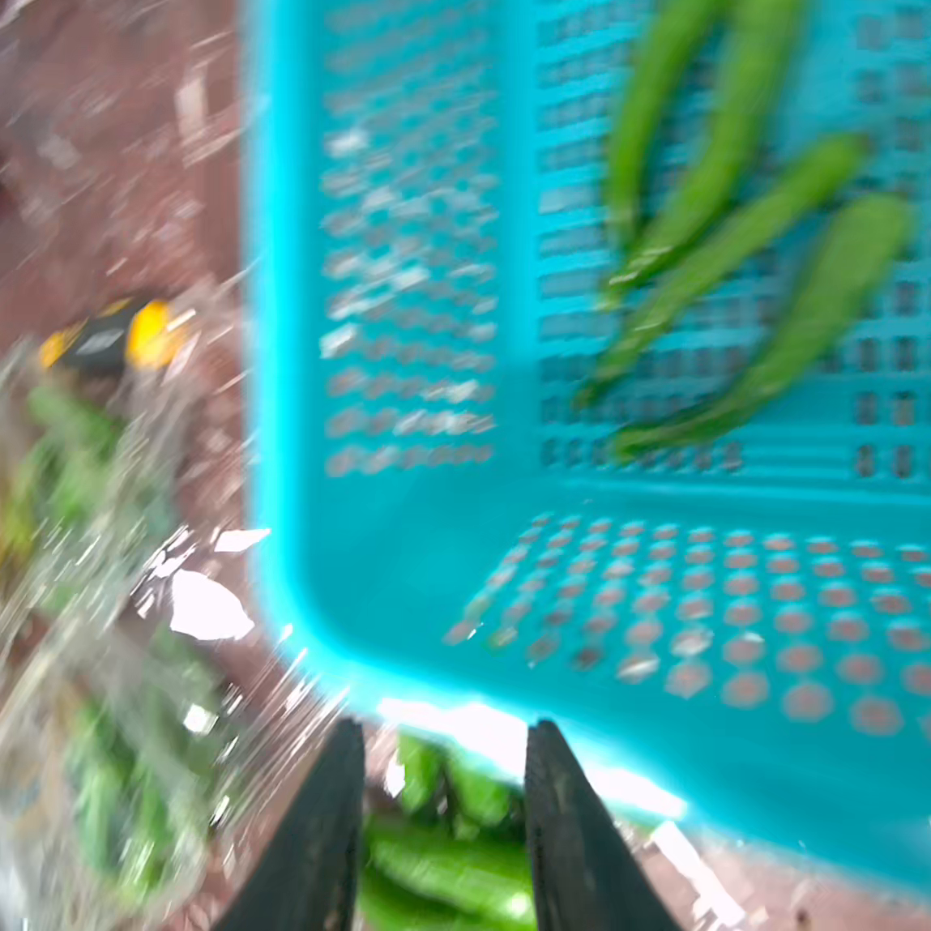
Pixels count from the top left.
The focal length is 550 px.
[INFO] the pepper near (867, 237) left-right relation to gripper: right
[INFO] tool tip to the teal basket near (877, 618) (cm): 10.8
[INFO] axial distance tip to the pepper near (867, 237) (cm): 9.5
